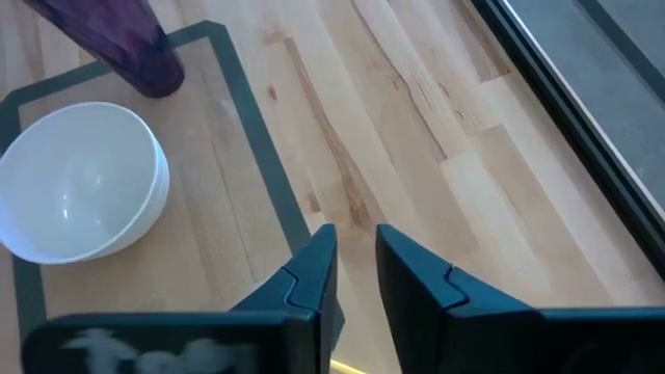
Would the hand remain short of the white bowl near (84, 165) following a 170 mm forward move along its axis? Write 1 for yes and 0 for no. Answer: 1
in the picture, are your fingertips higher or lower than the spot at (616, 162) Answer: The fingertips are lower in the picture.
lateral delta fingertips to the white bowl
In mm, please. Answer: 262 mm left, more or less.
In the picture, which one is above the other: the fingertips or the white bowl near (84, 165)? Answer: The white bowl near (84, 165) appears above the fingertips in the picture.
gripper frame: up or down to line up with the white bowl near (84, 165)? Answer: Shift down.
